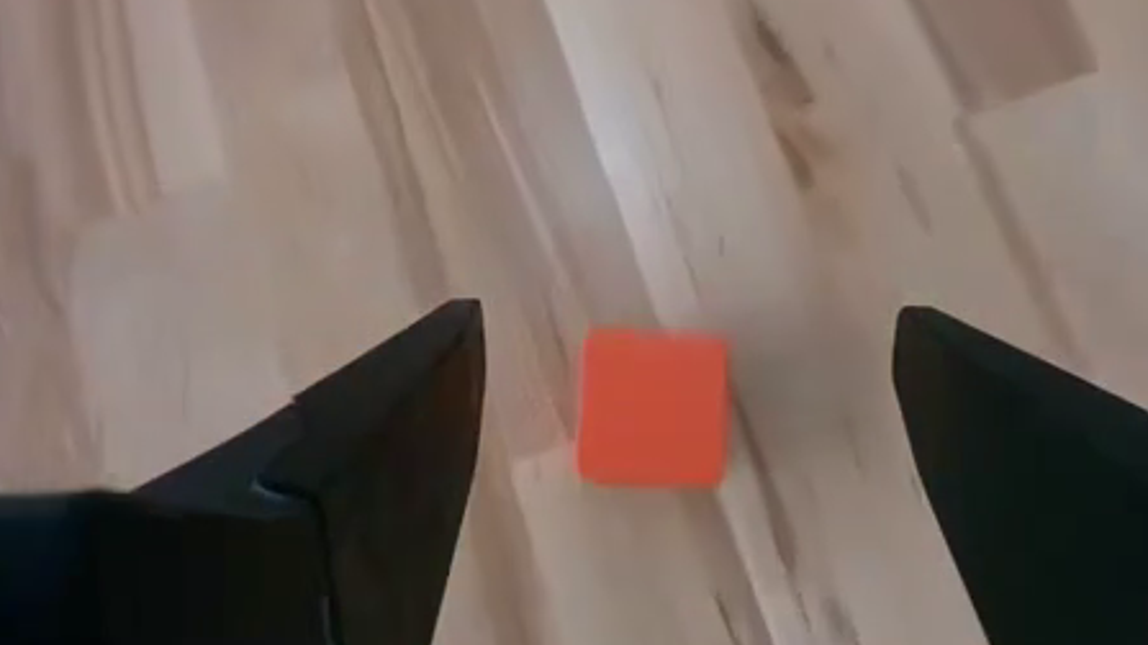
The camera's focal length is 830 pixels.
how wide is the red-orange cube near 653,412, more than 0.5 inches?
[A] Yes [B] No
A
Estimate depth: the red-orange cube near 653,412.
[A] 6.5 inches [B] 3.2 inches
A
